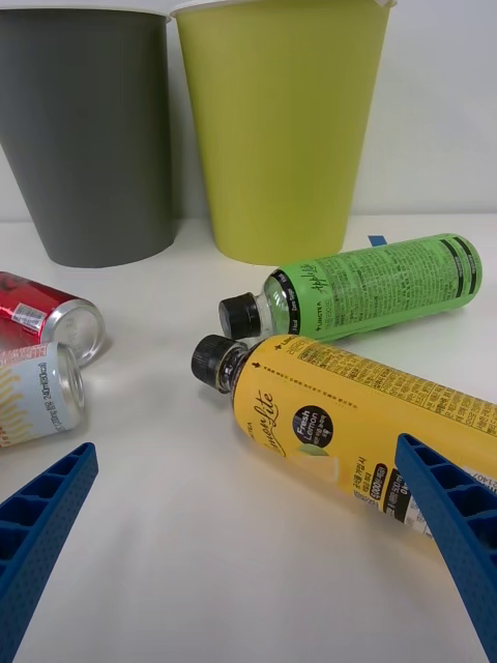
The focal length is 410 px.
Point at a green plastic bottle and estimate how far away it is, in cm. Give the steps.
Location: (379, 285)
Endpoints: (341, 253), (360, 333)
Size in pixels = √((360 - 341)² + (333 - 253)²) = 82 px
Physical size ≈ 6.1 cm
Depth = focal length · physical size / size in pixels = 410 · 6.1 / 82 = 30.5 cm
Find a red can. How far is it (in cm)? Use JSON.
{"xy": [42, 310], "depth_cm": 28.0}
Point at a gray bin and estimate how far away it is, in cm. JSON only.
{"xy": [88, 135], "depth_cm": 37.8}
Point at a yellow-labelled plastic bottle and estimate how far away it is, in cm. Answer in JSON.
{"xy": [351, 429], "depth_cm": 17.3}
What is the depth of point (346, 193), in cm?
42.7
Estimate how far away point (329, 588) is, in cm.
16.9
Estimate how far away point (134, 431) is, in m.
0.247
